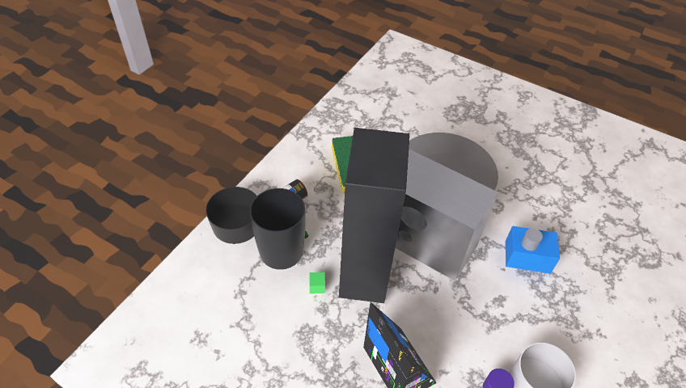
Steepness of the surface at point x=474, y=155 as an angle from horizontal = 21°
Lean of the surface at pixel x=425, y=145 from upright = 69°
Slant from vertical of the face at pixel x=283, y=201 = 1°
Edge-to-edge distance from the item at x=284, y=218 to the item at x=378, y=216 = 5.8 cm
